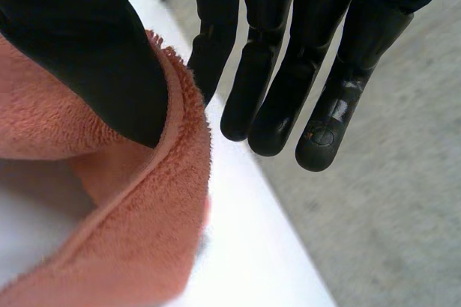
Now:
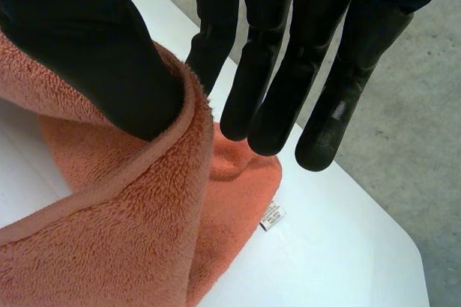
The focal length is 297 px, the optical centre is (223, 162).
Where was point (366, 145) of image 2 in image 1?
[361, 289]
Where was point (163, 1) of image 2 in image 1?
[214, 104]
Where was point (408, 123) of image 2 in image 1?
[404, 282]
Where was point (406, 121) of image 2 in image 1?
[403, 280]
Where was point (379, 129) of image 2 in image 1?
[376, 279]
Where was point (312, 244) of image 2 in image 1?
out of view
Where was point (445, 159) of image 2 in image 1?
out of view
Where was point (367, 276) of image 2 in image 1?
out of view
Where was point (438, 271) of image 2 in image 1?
out of view
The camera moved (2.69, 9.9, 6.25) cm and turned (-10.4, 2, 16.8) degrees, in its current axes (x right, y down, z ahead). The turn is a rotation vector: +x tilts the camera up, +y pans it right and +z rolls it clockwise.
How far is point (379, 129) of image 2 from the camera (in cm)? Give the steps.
Same point in image 1: (376, 279)
Lens distortion: small
Corrected for the turn = (376, 279) rotated by (10.4, -2, -16.8) degrees = (376, 176)
Parallax in y = 176 − 129 = 47 px
Pixels from centre = 176 − 162 = 14 px
Depth = (focal length × move down − pixels from centre × move ahead) / parallax = (297 × 9.9 − 14 × 6.25) / 47 = (2940.3 − 87.5) / 47 = 2852.8 / 47 = 60.7 cm
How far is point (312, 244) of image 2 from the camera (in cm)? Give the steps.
Same point in image 1: out of view, so can't triangulate
Depth by eye ≈ 38.5 cm
